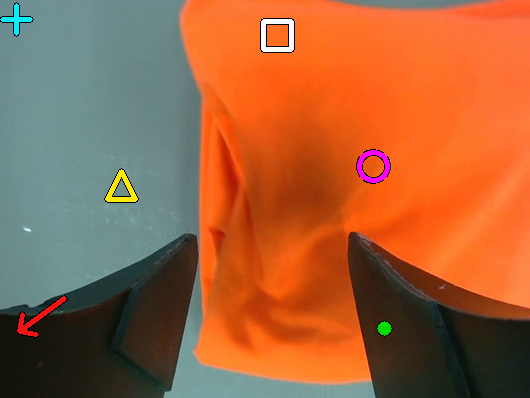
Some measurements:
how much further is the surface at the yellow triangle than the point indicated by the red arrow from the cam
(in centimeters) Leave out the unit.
14.3
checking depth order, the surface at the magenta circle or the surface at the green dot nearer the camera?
surface at the green dot
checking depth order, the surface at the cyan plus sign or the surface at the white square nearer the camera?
surface at the white square
